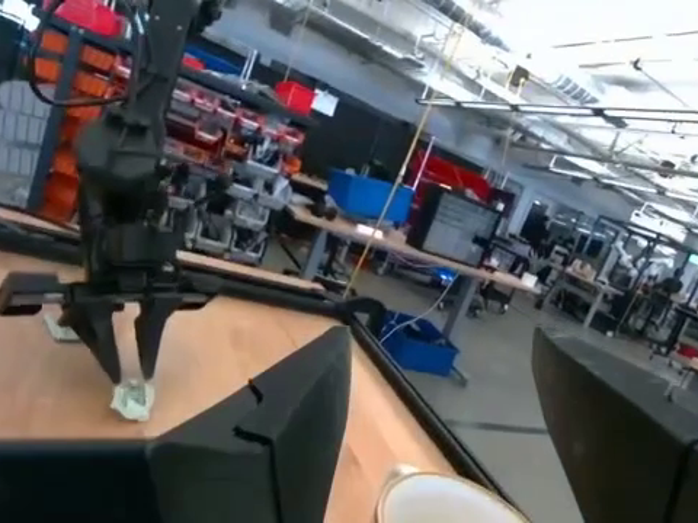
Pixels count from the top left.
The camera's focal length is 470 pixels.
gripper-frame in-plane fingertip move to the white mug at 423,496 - 0.004 m to the right, then 0.142 m down.
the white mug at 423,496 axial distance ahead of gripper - 0.089 m.
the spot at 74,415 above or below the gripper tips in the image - Below.
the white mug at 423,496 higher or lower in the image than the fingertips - Lower.
